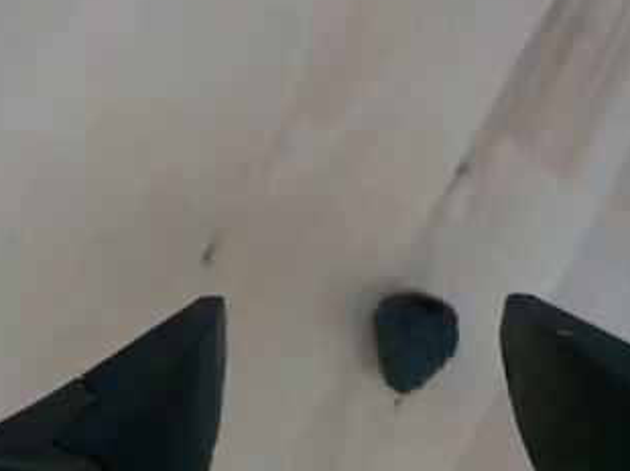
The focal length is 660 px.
Tell me how wide the small dark berry is. [millimeters]

24

How far back from the lens is the small dark berry in millimeters?

181

